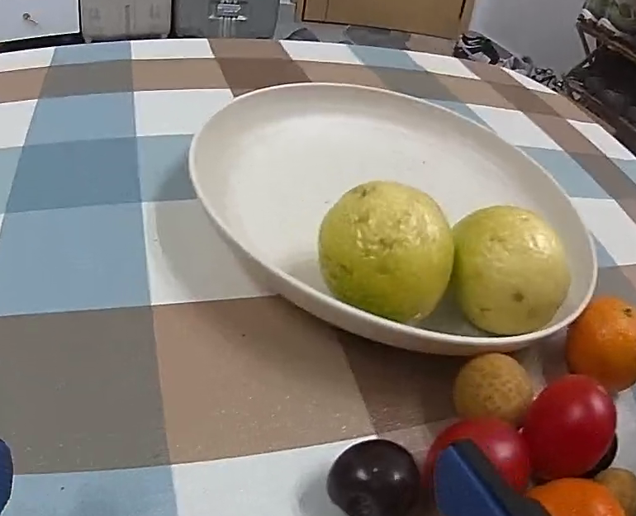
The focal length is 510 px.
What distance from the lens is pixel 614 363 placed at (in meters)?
0.174

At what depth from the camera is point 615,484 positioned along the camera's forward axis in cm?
13.1

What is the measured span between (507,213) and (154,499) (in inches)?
6.03

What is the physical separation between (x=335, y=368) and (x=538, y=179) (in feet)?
0.571

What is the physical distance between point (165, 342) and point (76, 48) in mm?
316

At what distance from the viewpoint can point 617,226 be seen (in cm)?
30.6

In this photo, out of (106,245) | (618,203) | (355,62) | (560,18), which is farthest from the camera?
(560,18)

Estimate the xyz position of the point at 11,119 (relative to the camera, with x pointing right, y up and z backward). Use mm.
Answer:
(-184, 90, -263)

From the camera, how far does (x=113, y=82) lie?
12.49 inches

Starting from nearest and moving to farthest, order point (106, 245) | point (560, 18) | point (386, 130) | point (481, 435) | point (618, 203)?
point (481, 435)
point (106, 245)
point (386, 130)
point (618, 203)
point (560, 18)

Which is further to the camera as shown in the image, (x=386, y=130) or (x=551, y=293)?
(x=386, y=130)

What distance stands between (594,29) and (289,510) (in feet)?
5.753

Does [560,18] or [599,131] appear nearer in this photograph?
[599,131]

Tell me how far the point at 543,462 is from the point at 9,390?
16.7cm

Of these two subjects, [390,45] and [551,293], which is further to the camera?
[390,45]

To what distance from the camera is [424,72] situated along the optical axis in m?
0.438

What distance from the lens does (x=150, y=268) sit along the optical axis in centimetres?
19.2

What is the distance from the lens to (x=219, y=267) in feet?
0.659

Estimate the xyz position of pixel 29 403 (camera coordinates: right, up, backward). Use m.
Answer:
(-0.090, -0.046, -0.137)

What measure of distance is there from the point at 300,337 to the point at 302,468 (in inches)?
2.03

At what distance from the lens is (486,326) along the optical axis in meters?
0.183

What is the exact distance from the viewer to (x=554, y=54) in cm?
187.9

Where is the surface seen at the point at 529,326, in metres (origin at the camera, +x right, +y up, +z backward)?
(0.080, -0.024, -0.177)
